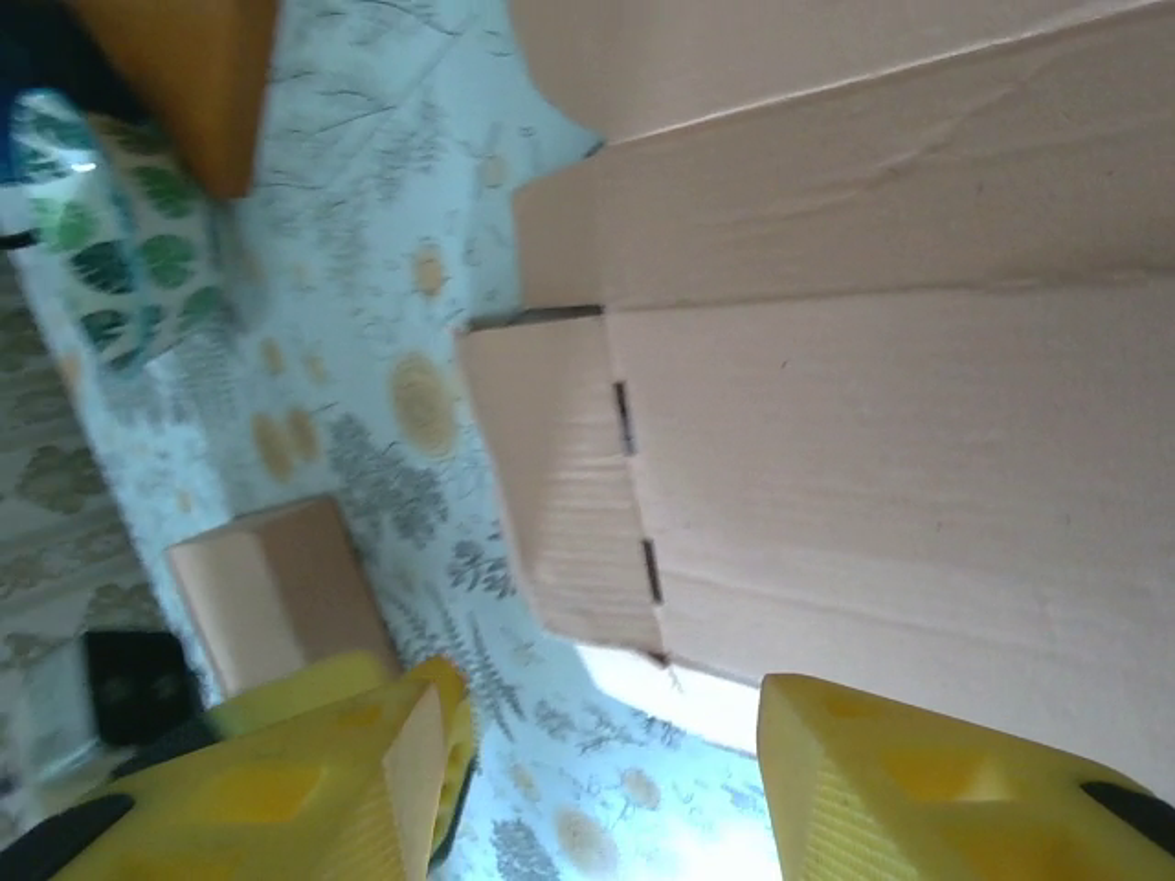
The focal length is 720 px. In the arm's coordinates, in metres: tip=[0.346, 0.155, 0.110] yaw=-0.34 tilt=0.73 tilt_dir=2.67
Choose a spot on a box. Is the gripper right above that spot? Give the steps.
Box: at (850, 441)
Spot straight below the gripper: (863, 499)
Offset right in the picture ≈ -0.004 m
Offset up in the picture ≈ 0.012 m
Picture right, in the arm's axes = (cos(yaw), sin(yaw)) = (cos(-0.34), sin(-0.34)) = (0.943, -0.333)
Picture up, in the arm's axes = (-sin(yaw), cos(yaw)) = (0.333, 0.943)
Move = offset right * picture right + offset up * picture up = -0.004 * (0.943, -0.333) + 0.012 * (0.333, 0.943) = (0.000, 0.013) m
Goal = tip + move = (0.346, 0.155) + (0.000, 0.013) = (0.346, 0.168) m
Length of the move = sqrt(0.000^2 + 0.013^2) = 0.013 m
Lined up (within 0.02 m)? 0.013 < 0.02, so yes
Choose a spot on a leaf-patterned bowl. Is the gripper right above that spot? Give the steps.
Leaf-patterned bowl: at (166, 257)
Spot straight below the gripper: (863, 499)
Offset right in the picture ≈ -0.276 m
Offset up in the picture ≈ 0.038 m
Picture right, in the arm's axes = (cos(yaw), sin(yaw)) = (cos(-0.34), sin(-0.34)) = (0.943, -0.333)
Picture up, in the arm's axes = (-sin(yaw), cos(yaw)) = (0.333, 0.943)
Move = offset right * picture right + offset up * picture up = -0.276 * (0.943, -0.333) + 0.038 * (0.333, 0.943) = (-0.248, 0.128) m
Goal = tip + move = (0.346, 0.155) + (-0.248, 0.128) = (0.098, 0.283) m
Length of the move = sqrt((-0.248)^2 + 0.128^2) = 0.279 m
Lined up (within 0.02 m)? 0.279 >= 0.02, so no
